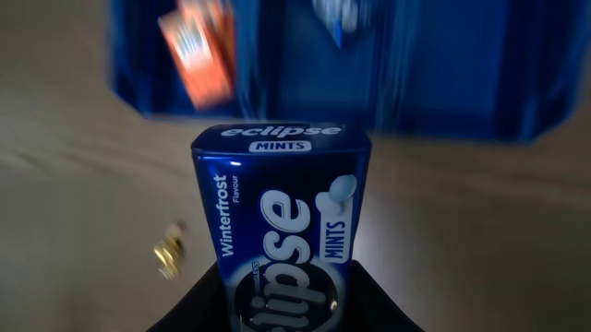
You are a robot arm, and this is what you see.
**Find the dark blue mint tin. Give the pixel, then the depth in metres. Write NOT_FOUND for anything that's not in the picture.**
column 282, row 221, 0.063 m

